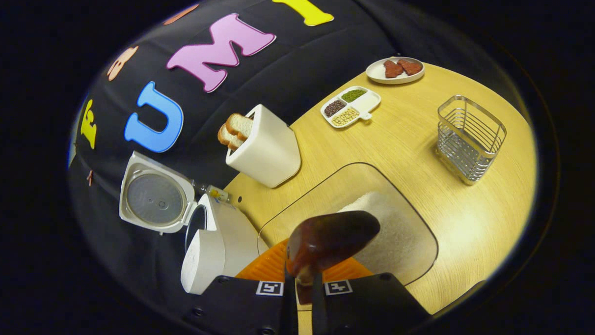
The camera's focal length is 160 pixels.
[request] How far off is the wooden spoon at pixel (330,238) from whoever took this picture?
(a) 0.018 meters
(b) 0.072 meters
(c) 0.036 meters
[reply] (b)
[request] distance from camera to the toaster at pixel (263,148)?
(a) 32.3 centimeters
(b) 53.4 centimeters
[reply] (a)
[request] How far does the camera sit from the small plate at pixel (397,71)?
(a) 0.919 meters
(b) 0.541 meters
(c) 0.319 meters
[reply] (c)
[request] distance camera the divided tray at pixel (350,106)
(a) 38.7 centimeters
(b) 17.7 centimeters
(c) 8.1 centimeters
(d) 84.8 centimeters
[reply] (a)
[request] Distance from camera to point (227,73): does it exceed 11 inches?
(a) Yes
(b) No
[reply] (a)
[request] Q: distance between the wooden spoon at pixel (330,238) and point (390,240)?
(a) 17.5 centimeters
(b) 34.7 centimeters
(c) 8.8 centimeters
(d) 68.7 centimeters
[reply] (a)
